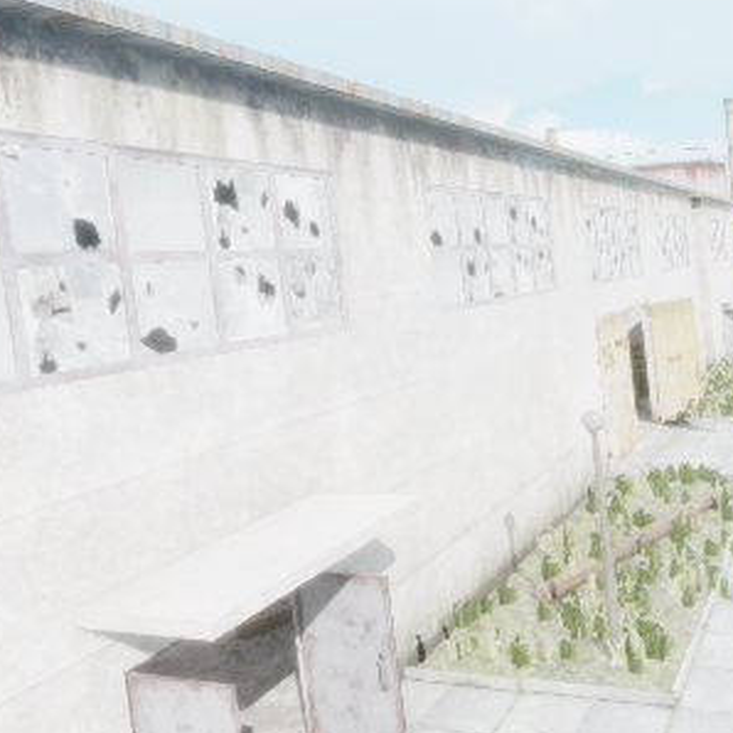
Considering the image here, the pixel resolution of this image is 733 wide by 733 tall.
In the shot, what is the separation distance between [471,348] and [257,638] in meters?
5.75

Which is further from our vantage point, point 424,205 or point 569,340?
point 569,340

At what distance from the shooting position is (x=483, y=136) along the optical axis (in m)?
14.1

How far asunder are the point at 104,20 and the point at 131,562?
4.77 metres

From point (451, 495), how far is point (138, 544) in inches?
233

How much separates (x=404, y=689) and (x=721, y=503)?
7.84 m

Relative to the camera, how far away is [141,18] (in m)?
7.57

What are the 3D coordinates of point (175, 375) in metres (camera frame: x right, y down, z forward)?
(-1.77, 0.05, 8.30)

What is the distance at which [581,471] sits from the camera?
17.9 m

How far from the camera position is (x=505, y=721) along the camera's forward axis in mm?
9760

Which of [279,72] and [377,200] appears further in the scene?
[377,200]

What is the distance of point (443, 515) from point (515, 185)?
6932 mm

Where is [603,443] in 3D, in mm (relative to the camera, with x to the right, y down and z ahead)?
(6053, 1965, 19358)

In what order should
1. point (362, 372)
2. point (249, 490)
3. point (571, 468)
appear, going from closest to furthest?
1. point (249, 490)
2. point (362, 372)
3. point (571, 468)

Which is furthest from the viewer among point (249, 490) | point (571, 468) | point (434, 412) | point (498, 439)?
point (571, 468)

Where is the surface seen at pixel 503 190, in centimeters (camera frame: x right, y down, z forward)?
(269, -345, 1500)

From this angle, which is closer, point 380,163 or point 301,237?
point 380,163

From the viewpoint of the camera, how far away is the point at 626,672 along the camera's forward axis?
10233 mm

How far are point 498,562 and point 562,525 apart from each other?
10.1 feet

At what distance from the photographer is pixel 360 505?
29.7ft

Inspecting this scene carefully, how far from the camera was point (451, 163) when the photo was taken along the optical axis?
43.5ft

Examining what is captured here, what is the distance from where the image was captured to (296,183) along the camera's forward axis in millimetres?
22472

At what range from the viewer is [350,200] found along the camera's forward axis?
1081 cm
